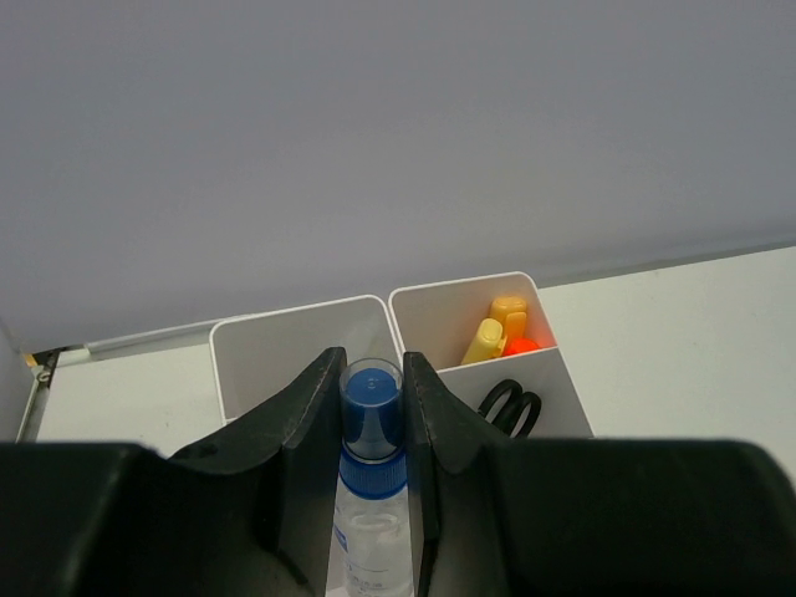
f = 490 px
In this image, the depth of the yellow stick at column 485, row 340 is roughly 278 millimeters.
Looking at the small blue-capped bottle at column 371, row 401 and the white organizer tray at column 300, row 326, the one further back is the white organizer tray.
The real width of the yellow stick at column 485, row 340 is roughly 19 millimeters.
